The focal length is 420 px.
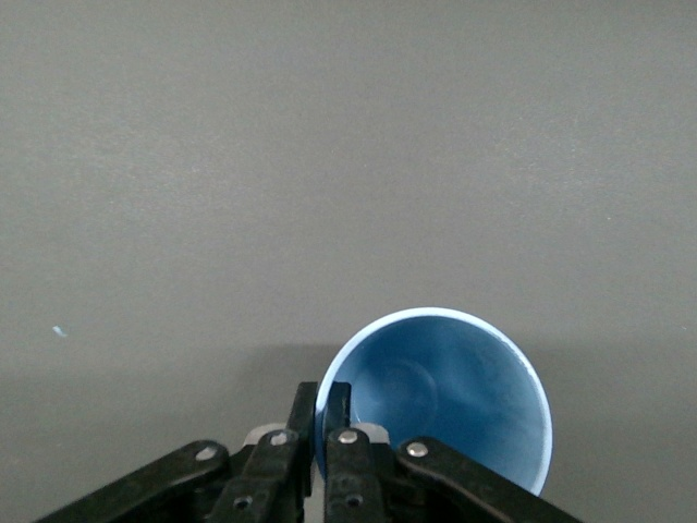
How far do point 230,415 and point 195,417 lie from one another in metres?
0.020

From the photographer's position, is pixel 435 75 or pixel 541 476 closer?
pixel 541 476

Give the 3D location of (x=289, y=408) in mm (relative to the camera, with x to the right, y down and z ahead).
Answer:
(-37, 84, 250)

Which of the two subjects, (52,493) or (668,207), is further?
(668,207)

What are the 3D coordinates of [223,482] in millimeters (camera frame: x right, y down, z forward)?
(-33, 56, 109)

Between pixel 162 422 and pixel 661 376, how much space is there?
1.011 ft

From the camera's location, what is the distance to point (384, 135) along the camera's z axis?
25.5 cm

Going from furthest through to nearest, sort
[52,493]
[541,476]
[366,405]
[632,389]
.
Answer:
[632,389], [52,493], [366,405], [541,476]

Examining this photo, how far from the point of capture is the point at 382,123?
0.255 meters

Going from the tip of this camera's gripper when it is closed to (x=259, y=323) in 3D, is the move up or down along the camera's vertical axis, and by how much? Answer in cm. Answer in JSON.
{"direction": "up", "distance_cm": 2.9}

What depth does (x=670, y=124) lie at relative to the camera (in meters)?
0.268

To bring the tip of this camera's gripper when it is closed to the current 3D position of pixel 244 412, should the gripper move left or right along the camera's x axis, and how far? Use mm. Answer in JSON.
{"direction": "left", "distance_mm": 53}

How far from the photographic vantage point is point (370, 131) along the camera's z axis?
0.836 feet

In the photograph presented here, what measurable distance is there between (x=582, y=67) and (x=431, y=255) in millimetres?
154

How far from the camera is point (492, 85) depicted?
0.260 m

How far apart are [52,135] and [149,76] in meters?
0.065

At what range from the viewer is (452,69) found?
25.9 centimetres

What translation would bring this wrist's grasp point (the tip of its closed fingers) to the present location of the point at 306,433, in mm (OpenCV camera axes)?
(-4, -11, -35)

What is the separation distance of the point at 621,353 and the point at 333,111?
23.4cm

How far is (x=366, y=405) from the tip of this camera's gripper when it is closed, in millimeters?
59

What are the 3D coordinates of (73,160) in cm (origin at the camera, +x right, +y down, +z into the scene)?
(-16.2, -6.1, 24.3)

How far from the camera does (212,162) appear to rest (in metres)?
0.249

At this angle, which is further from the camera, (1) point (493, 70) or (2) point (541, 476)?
(1) point (493, 70)

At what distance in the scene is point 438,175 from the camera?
10.14 inches

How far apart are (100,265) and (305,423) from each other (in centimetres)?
17.9

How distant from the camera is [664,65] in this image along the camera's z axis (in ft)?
0.879

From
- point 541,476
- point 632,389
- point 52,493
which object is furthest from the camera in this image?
point 632,389
